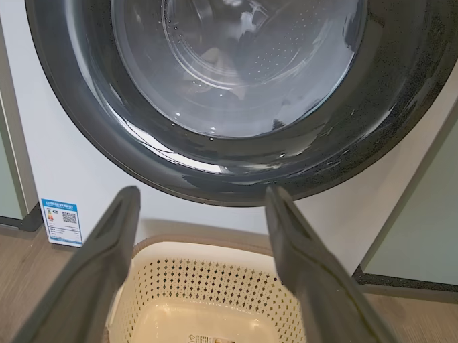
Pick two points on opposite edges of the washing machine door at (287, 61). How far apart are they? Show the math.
Actual span ≈ 48.1 cm
Edges: (39, 61), (455, 61)
Span in pixels = 455 - 39 = 416 px
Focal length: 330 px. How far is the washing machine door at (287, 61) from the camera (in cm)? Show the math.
Distance = focal length · actual span / span in pixels = 330 · 48.1 / 416 = 38.2 cm
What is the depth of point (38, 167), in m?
0.54
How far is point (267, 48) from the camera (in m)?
0.42
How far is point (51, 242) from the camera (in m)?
0.65
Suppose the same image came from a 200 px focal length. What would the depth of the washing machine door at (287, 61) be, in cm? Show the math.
Distance = focal length · actual span / span in pixels = 200 · 48.1 / 416 = 23.1 cm
